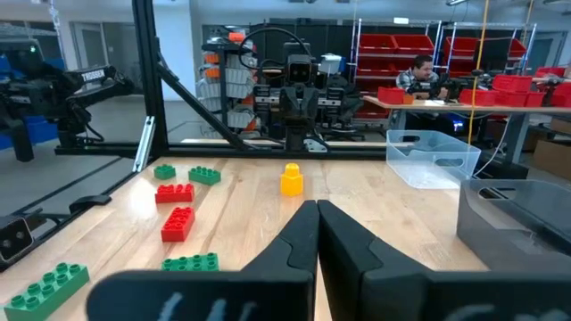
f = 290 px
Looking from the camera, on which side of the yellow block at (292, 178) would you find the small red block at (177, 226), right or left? left
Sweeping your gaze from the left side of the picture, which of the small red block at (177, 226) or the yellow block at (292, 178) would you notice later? the yellow block
